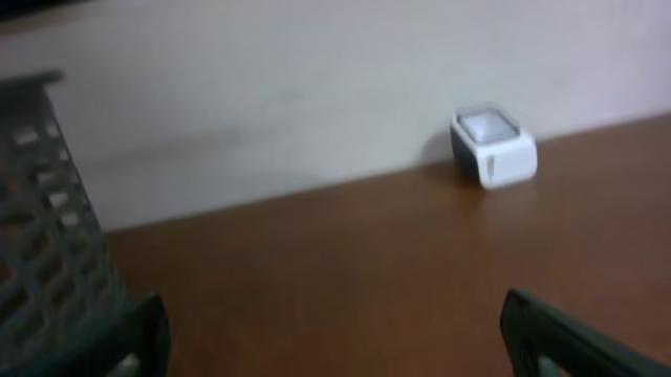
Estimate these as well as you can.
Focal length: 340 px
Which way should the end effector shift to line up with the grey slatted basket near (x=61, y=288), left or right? Going by the photo, left.
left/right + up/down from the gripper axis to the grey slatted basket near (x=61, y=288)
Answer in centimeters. It's 22.3 cm left and 12.0 cm down.
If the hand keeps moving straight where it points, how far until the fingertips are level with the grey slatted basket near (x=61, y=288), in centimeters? 13.8 cm or so.
